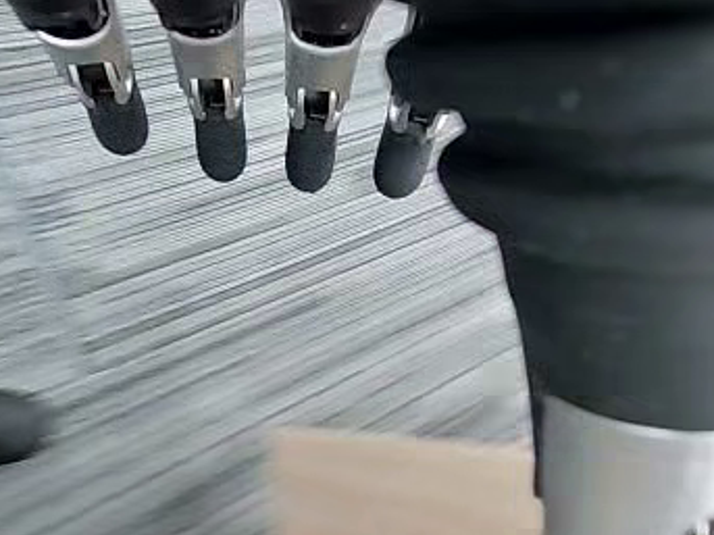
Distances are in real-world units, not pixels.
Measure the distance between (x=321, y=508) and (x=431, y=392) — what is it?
0.990ft

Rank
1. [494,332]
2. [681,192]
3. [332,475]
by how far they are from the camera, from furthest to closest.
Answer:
[494,332] > [332,475] > [681,192]

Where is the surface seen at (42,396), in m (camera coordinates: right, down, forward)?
(-0.281, 0.114, 0.536)

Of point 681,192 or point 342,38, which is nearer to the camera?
point 681,192

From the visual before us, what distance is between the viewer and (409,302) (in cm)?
79.4

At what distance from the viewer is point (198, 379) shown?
0.62m

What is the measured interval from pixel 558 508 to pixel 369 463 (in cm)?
40.7

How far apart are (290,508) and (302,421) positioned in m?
0.14

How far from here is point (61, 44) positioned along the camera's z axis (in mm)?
130

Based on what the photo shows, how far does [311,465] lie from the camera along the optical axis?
20.76 inches

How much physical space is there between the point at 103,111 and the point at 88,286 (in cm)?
46.2

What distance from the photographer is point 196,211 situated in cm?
65.8

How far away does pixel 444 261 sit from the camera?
0.84 meters

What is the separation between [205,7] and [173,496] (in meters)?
0.56

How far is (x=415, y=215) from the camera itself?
0.82 metres

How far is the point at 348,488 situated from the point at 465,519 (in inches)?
4.73

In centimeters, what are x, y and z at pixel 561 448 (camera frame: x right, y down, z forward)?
(2.1, 2.0, 7.1)

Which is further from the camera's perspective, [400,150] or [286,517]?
[286,517]

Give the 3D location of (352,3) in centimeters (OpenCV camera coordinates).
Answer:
(-0.2, -4.4, 11.5)

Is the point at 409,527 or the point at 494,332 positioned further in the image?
the point at 494,332

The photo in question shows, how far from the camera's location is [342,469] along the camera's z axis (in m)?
0.49

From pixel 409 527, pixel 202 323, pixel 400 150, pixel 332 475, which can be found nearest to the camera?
pixel 400 150

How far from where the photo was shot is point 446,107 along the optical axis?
0.202 ft
